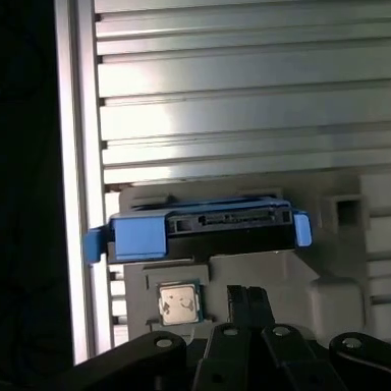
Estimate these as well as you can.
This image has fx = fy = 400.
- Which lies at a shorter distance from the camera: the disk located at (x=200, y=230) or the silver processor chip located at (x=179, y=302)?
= disk
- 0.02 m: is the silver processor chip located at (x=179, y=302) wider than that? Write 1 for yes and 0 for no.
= 1
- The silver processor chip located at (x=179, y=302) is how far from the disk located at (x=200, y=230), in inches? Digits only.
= 6.3
